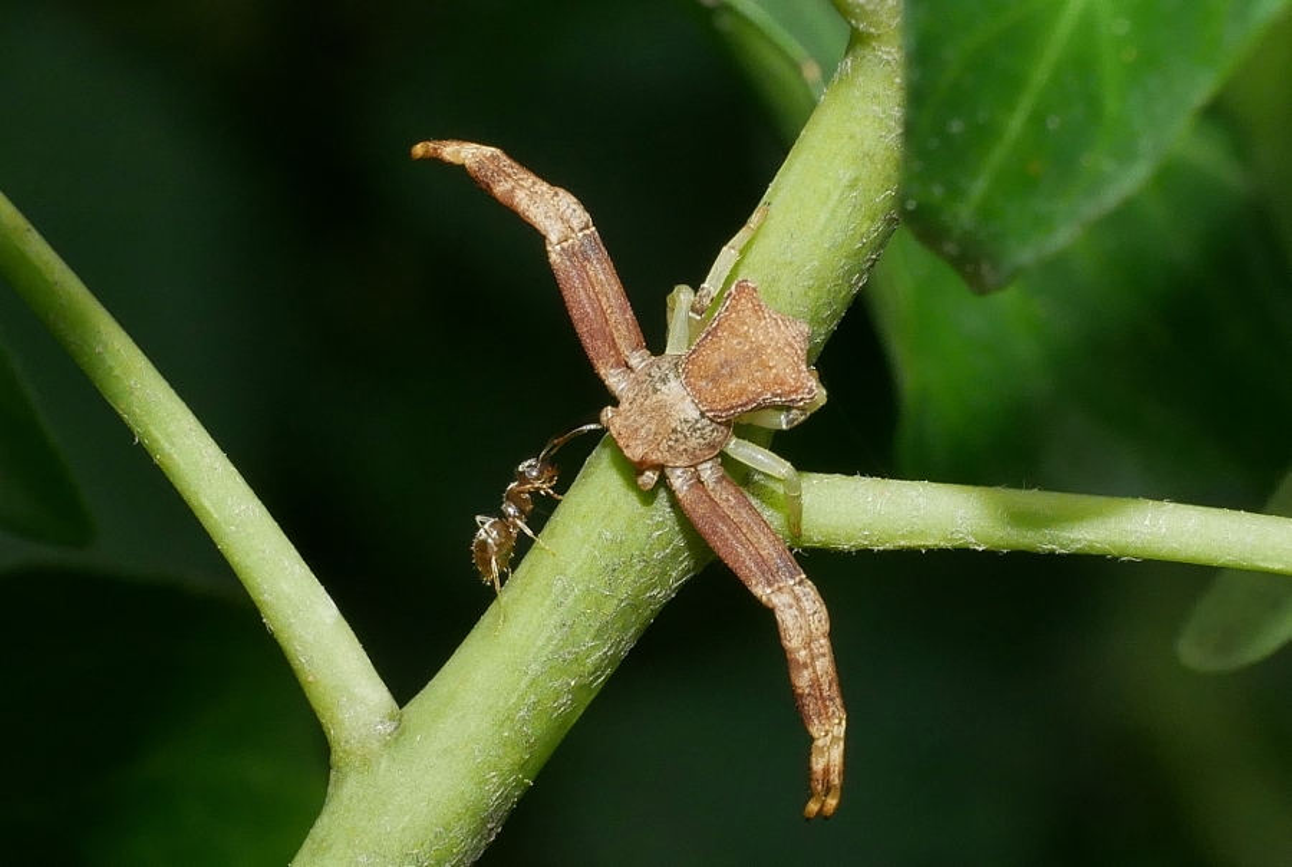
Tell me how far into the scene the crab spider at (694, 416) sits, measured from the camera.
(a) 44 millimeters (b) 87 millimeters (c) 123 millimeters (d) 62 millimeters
a
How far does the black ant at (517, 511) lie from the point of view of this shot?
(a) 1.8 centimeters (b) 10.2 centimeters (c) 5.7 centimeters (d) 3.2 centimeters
c
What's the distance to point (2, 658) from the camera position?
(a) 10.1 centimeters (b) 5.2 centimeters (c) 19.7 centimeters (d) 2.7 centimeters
b
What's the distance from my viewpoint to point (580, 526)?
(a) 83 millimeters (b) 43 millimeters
b
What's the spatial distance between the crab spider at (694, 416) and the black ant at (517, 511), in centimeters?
1.3 centimeters
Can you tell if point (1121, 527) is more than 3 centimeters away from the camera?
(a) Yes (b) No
a
